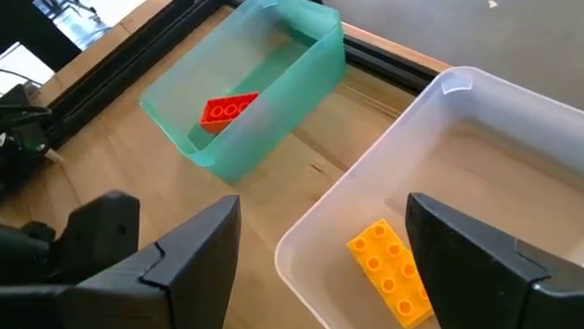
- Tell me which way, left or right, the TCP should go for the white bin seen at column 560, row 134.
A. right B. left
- A
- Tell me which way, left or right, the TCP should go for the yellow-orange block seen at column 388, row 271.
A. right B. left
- A
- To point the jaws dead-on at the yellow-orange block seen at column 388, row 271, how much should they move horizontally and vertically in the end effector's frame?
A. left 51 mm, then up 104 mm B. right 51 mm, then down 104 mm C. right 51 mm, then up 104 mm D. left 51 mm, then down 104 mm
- B
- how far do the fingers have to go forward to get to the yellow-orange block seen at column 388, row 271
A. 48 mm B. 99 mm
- B
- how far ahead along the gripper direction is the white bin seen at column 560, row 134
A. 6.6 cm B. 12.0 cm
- B
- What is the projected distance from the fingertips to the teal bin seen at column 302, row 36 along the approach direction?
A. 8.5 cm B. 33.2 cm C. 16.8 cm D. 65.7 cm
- B
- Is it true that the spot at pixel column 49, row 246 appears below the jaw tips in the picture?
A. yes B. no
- A
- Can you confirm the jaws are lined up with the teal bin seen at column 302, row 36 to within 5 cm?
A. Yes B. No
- A
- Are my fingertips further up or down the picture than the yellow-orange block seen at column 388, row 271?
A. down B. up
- B
